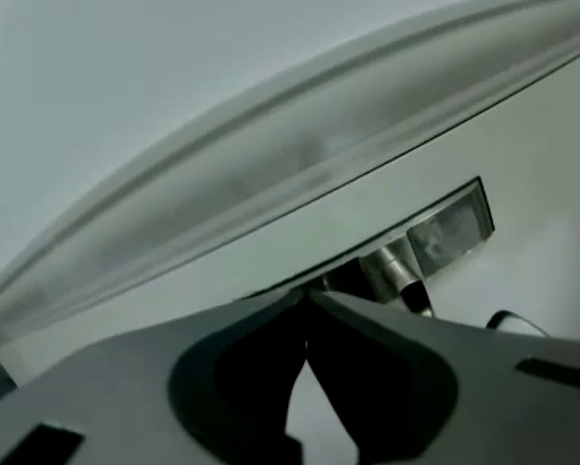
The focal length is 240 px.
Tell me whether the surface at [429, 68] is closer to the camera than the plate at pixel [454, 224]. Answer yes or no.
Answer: yes
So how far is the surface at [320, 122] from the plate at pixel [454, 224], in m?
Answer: roughly 0.169 m
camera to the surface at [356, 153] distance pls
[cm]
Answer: roughly 19.4 cm
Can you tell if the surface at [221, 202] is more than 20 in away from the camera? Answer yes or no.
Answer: no
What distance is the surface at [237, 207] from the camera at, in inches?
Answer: roughly 8.2 in
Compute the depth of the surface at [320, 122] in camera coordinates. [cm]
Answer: roughly 17.0 cm
